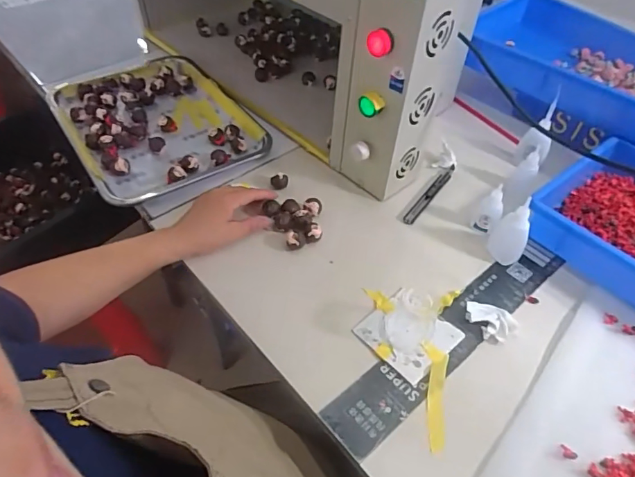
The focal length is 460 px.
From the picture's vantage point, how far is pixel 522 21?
903 millimetres

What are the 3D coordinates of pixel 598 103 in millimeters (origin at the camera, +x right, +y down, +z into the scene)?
(423, -203, 687)

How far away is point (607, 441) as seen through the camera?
43.8 cm

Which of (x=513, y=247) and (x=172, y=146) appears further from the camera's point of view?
(x=172, y=146)

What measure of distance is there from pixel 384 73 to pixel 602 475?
46.3cm

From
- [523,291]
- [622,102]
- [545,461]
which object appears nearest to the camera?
[545,461]

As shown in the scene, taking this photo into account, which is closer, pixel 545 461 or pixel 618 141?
pixel 545 461

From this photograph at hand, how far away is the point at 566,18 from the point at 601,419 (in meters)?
0.739

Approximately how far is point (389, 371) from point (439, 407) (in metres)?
0.060

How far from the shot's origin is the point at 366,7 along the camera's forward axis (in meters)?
0.505

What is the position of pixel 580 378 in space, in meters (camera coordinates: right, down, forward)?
(0.278, 0.148, 0.483)

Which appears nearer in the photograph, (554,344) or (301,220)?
(554,344)

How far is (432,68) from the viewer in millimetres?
538

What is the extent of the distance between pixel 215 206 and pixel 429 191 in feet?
1.005

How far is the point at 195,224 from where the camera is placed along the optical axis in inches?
22.22

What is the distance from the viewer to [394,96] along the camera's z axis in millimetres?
542

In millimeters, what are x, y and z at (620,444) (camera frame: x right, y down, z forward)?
(290, 198, 438)

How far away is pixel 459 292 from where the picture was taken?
0.558 meters

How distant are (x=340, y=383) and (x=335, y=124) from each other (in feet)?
1.170

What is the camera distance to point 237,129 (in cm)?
72.6

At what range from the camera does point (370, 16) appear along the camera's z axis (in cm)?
50.8

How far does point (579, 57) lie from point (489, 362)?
0.643 meters

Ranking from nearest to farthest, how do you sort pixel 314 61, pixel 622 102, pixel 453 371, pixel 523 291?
pixel 453 371 → pixel 523 291 → pixel 622 102 → pixel 314 61
